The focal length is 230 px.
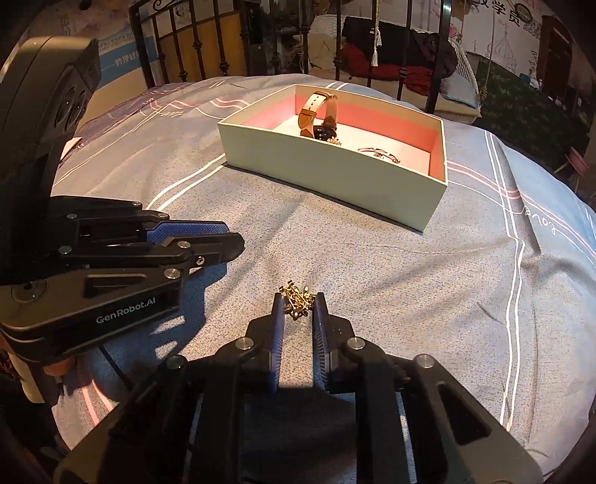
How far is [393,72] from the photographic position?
0.930 meters

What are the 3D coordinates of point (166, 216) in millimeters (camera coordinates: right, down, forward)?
(-82, -16, 127)

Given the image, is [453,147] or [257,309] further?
[453,147]

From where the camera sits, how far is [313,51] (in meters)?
1.052

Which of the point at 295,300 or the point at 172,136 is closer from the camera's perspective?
the point at 295,300

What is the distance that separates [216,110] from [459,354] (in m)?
0.411

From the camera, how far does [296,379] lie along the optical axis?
0.323ft

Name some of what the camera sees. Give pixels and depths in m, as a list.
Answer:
- box (328,168): 0.166 m
- gold flower-shaped brooch (297,301): 0.125 m

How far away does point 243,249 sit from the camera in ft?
0.485

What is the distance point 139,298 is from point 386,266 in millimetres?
136

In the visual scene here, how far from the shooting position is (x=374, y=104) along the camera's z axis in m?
0.232

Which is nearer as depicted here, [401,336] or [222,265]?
[401,336]

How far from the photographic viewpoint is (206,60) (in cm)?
67.4

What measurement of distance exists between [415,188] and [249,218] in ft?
0.400

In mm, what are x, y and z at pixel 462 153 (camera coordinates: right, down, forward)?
(226, -119, 236)

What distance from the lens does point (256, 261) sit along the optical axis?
0.473ft

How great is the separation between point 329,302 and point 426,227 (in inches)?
4.15

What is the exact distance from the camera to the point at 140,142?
27.8cm
